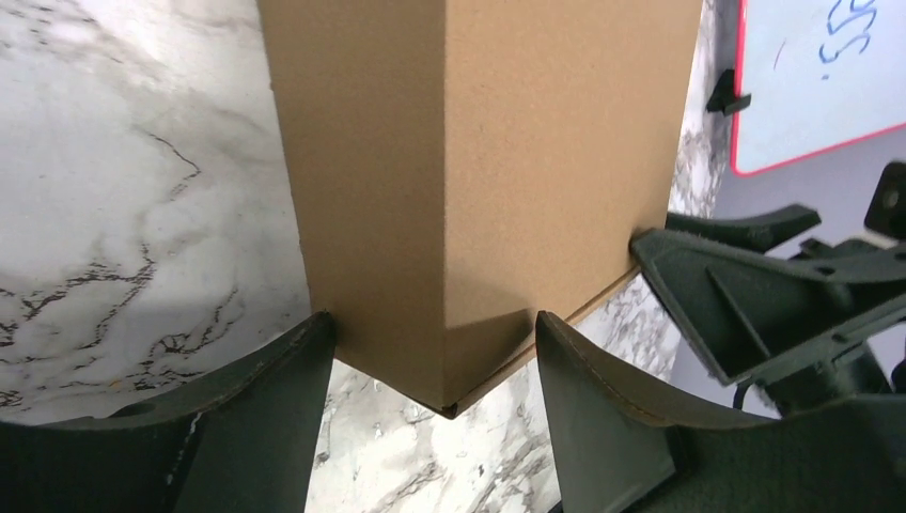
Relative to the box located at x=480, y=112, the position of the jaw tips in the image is lower.
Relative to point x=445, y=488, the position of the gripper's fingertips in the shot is higher.
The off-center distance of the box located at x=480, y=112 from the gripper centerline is 1.3 centimeters right.
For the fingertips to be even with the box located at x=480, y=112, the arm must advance 1.4 centimeters.
